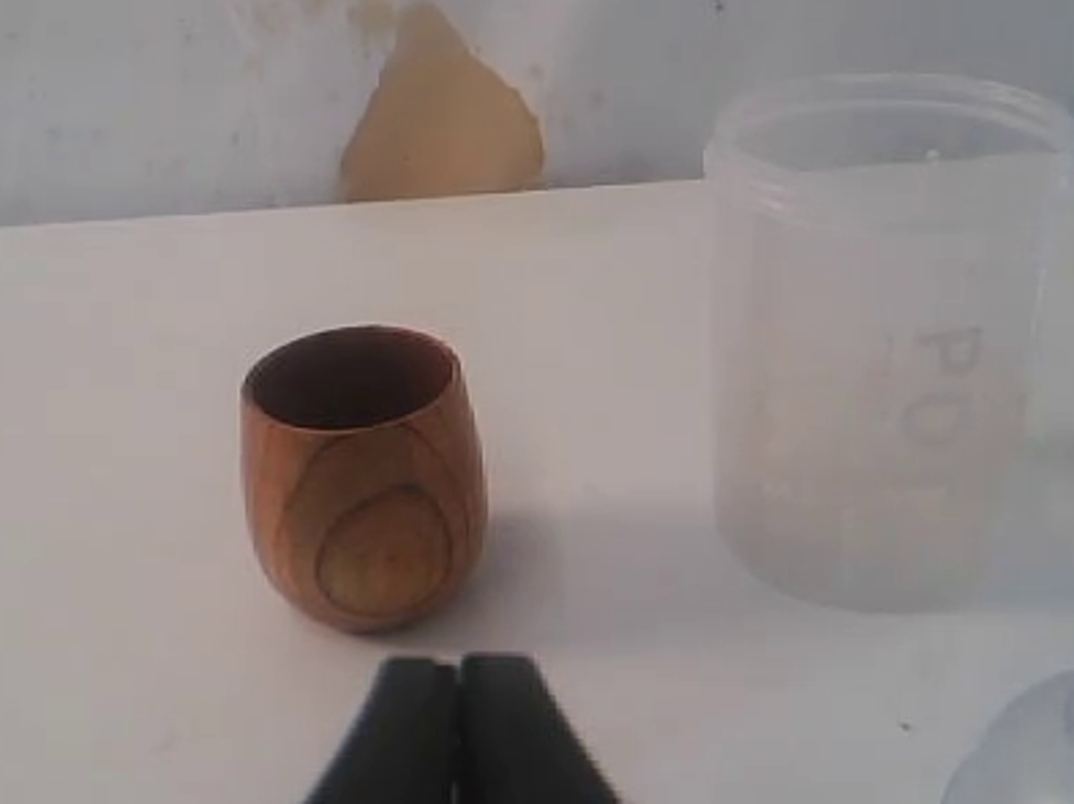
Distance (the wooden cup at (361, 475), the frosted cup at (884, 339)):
14.6 cm
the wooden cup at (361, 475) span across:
7.1 cm
